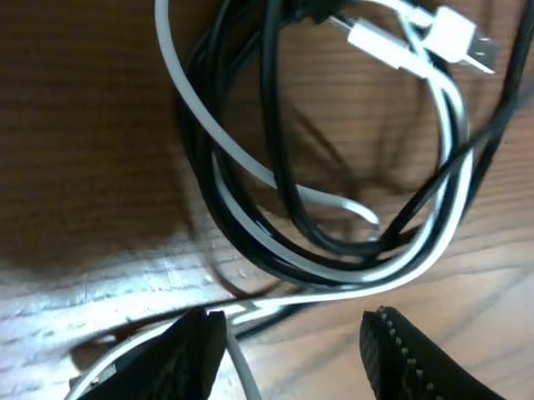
- Which side of the frame, left or right, holds the white plug seen at (453, 35)?
= right
- Putting the coil seen at (337, 167) into the spot the white plug seen at (453, 35) currently occupies means moving it which way in the image, left or right?
= right
